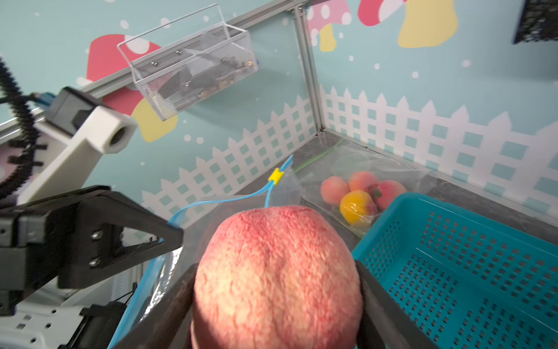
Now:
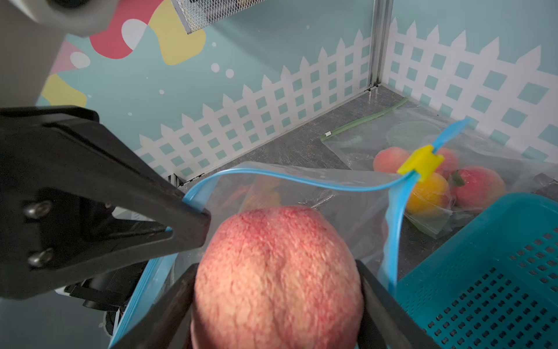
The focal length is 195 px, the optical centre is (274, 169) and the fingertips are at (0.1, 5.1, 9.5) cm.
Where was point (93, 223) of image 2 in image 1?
[115, 247]
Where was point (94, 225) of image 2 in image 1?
[115, 248]
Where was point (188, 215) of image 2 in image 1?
[172, 230]
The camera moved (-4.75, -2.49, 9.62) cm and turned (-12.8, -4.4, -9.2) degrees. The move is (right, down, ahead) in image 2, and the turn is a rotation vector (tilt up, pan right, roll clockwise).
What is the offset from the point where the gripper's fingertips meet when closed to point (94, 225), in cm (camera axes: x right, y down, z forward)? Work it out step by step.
In image 1: (115, 248)
Lens distortion: small, but non-square pixels can throw off triangulation
Depth: about 9.9 cm
Right of the camera: about -9.2 cm
Down from the camera: about 2.7 cm
Offset = (right, down, depth) - fingertips = (-9.2, 2.7, 9.9) - (0.1, 5.1, 9.5) = (-9.3, -2.4, 0.4) cm
Between the fingers? no
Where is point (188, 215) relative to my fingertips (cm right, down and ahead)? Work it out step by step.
In image 1: (172, 230)
Lens distortion: small, but non-square pixels can throw off triangulation
Depth: about 9.5 cm
Right of the camera = (x - centre x) * depth / focal length = (188 - 274) * 9.5 / 195 = -4.2 cm
Down from the camera = (y - centre y) * depth / focal length = (215 - 169) * 9.5 / 195 = 2.2 cm
Offset = (right, down, depth) - fingertips = (-4.2, 2.2, 9.5) - (0.1, 5.1, 9.5) = (-4.3, -2.9, 0.0) cm
Between the fingers? no
